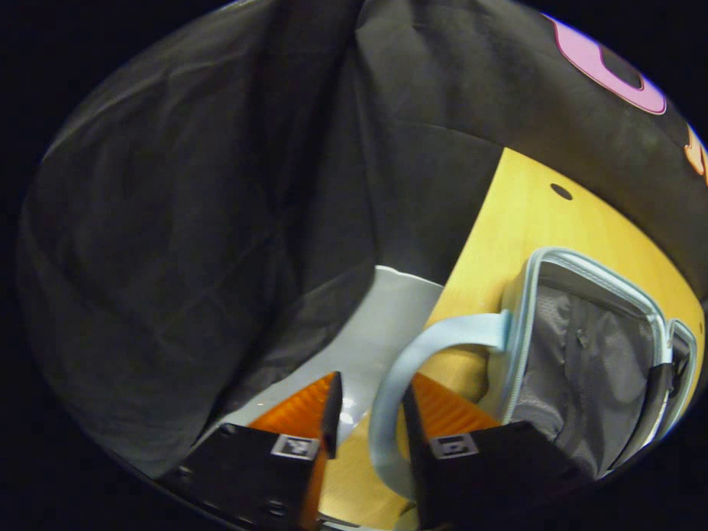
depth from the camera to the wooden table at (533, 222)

Estimated at 26.3 cm.

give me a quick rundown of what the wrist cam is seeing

A fisheye view shows an open pouch with grey lining and a light blue strap lying on a yellowish wood surface. Dark fabric fills the upper and left parts of the view, with a pale grey surface below it. The gripper's black and orange fingers reach in from the bottom, near the strap.

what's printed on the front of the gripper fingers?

Each finger has a small black and white square marker on it.

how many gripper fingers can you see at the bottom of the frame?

Two gripper fingers are visible.

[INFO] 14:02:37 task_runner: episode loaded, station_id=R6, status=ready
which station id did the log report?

The log reports station id R6.

